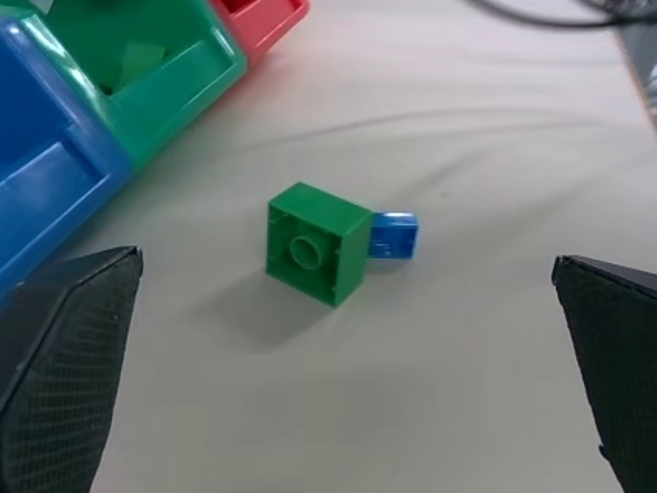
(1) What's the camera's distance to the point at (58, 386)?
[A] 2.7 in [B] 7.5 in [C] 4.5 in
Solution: A
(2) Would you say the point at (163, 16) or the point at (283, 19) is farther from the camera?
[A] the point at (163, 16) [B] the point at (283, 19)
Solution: B
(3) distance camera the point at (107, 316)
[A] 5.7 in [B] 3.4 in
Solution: B
